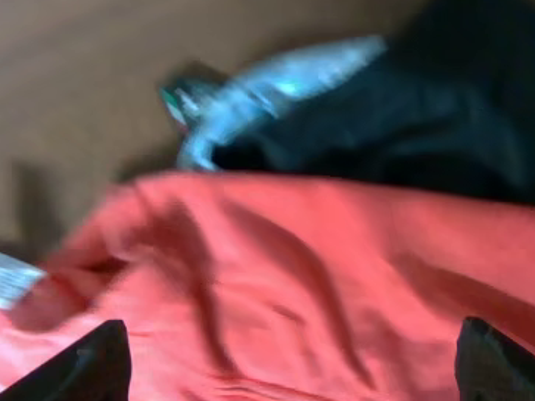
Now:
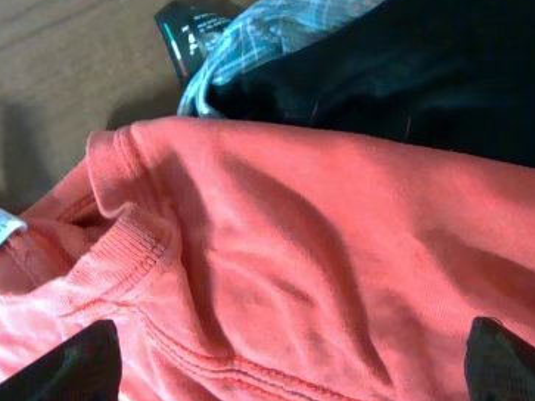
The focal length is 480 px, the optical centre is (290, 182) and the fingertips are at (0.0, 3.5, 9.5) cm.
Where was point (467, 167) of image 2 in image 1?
[425, 200]
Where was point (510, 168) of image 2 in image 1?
[459, 199]
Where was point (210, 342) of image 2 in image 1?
[218, 363]
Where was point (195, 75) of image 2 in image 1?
[192, 135]
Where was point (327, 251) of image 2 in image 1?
[315, 278]
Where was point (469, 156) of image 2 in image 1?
[426, 191]
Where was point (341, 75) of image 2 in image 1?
[318, 133]
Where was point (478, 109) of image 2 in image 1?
[431, 155]
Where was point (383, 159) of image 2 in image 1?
[356, 197]
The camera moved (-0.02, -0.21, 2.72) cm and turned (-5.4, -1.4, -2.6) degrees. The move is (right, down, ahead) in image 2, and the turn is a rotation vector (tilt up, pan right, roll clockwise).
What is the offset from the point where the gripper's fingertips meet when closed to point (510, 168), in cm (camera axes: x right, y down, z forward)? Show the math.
In image 1: (459, 199)
Lens distortion: small
Corrected for the turn = (459, 199) rotated by (5.4, 1.4, 2.6) degrees = (472, 162)
Shift in x = 472 - 510 = -38 px
Pixels from centre = 472 - 290 = 182 px
Depth = (focal length * move right - pixels from centre * move ahead) / shift = (480 * (-0.02) - 182 * 2.72) / (-38) = (-9.6 - 495.04) / (-38) = -504.64 / (-38) = 13.3 cm
Right of the camera = (x - centre x) * depth / focal length = (510 - 290) * 13.3 / 480 = 6.1 cm
Down from the camera = (y - centre y) * depth / focal length = (168 - 182) * 13.3 / 480 = -0.4 cm
From the fingertips = (right, down, depth) - fingertips = (6.1, -0.4, 13.3) - (0.0, 3.5, 9.5) = (6.1, -3.9, 3.8) cm
Is that point where the fingertips would close? no
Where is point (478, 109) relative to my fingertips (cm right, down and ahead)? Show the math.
In image 1: (431, 155)
Lens distortion: small
Corrected for the turn = (431, 155) rotated by (5.4, 1.4, 2.6) degrees = (447, 116)
Shift in x = 447 - 478 = -31 px
Pixels from centre = 447 - 290 = 157 px
Depth = (focal length * move right - pixels from centre * move ahead) / shift = (480 * (-0.02) - 157 * 2.72) / (-31) = (-9.6 - 427.04) / (-31) = -436.64 / (-31) = 14.1 cm
Right of the camera = (x - centre x) * depth / focal length = (478 - 290) * 14.1 / 480 = 5.5 cm
Down from the camera = (y - centre y) * depth / focal length = (109 - 182) * 14.1 / 480 = -2.1 cm
From the fingertips = (right, down, depth) - fingertips = (5.5, -2.1, 14.1) - (0.0, 3.5, 9.5) = (5.5, -5.6, 4.6) cm
Is that point where the fingertips would close? no
